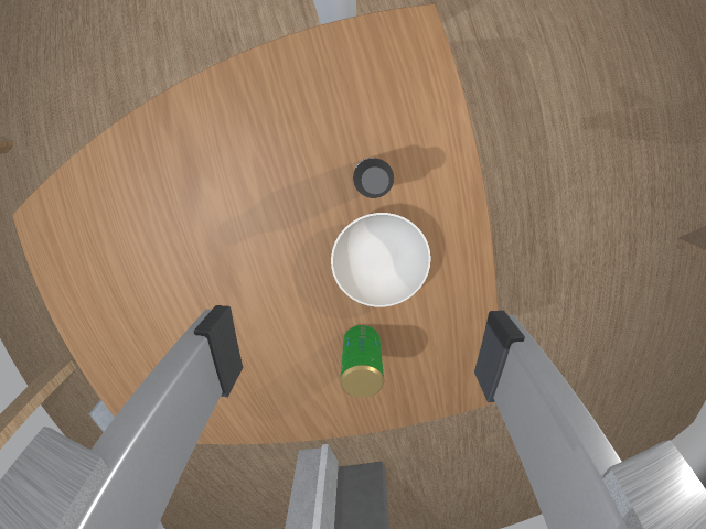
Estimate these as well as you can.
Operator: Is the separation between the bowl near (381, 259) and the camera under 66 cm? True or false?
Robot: true
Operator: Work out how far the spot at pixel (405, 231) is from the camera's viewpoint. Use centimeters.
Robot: about 46.1 cm
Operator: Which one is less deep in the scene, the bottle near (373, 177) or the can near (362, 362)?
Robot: the bottle
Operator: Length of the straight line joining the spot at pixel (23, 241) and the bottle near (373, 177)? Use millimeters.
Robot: about 946 mm
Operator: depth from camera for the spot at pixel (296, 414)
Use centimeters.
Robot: about 62.3 cm
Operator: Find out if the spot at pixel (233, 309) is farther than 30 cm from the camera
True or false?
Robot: true
